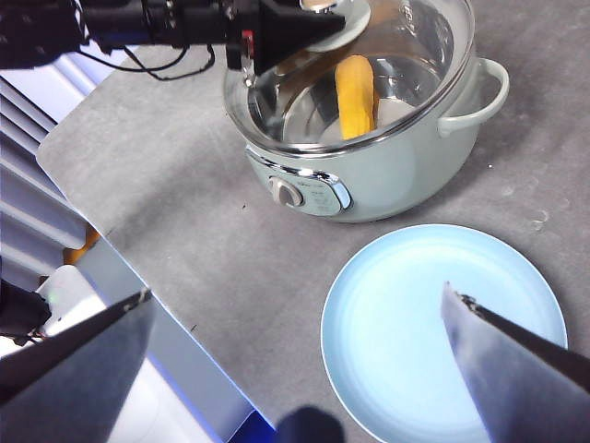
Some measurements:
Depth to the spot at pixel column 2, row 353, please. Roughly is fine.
approximately 51 centimetres
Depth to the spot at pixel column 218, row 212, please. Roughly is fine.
approximately 54 centimetres
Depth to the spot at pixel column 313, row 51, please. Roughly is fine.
approximately 37 centimetres
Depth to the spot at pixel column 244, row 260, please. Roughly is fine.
approximately 49 centimetres
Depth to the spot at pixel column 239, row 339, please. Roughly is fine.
approximately 44 centimetres
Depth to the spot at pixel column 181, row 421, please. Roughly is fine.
approximately 42 centimetres
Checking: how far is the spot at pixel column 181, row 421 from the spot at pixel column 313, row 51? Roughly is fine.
approximately 38 centimetres
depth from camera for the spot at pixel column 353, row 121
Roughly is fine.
approximately 43 centimetres
